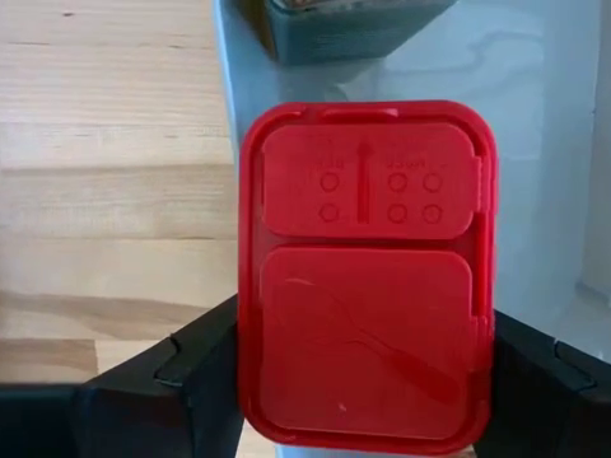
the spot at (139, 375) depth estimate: 0.06 m
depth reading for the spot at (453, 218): 0.07 m
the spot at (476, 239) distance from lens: 0.07 m
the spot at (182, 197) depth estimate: 0.17 m
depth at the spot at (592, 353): 0.18 m
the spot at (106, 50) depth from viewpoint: 0.16 m
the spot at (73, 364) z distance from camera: 0.19 m
